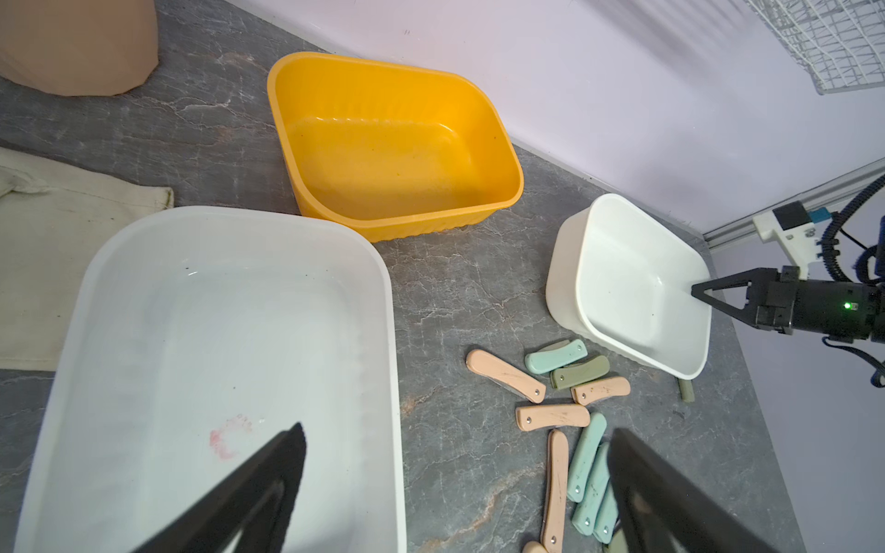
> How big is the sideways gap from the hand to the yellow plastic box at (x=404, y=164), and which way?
Left 1.9 inches.
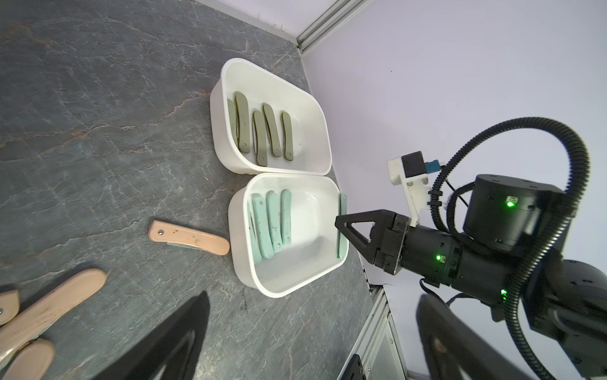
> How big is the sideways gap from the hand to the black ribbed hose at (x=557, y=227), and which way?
Right 7.4 inches.
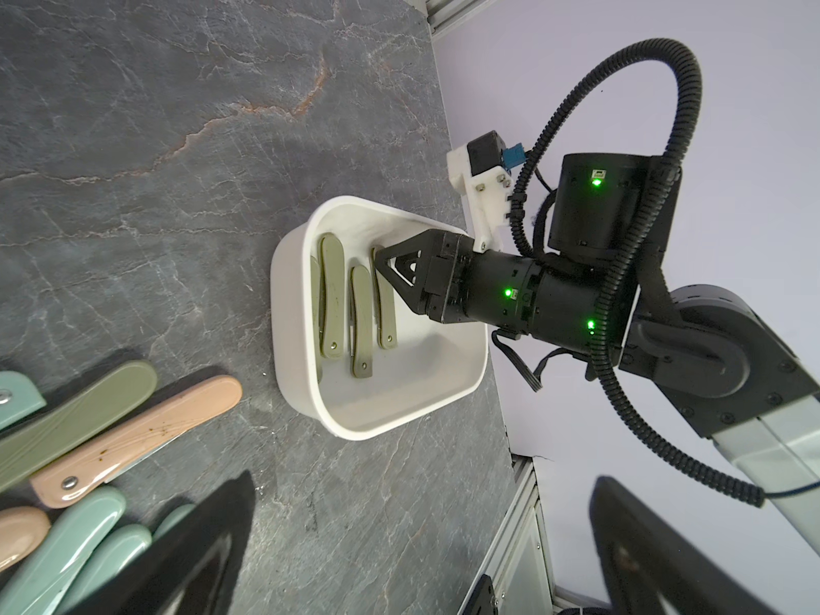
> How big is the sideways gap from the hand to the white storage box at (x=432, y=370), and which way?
Right 1.0 inches.
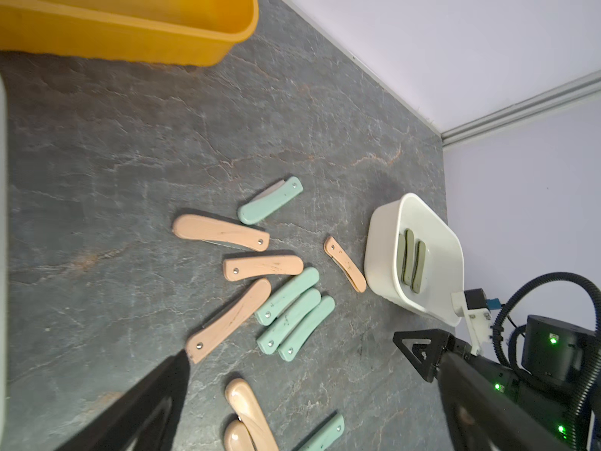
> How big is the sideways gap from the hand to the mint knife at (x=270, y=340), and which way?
Left 1.5 inches.
